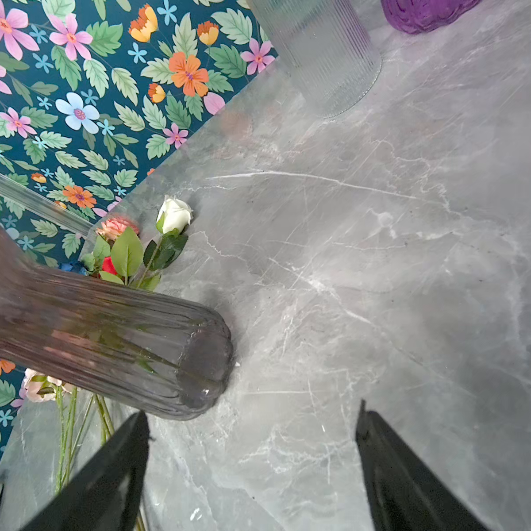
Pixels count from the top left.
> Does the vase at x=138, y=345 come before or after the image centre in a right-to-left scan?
after
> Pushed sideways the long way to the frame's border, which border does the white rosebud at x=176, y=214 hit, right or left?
right
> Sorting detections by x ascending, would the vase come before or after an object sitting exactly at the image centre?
before
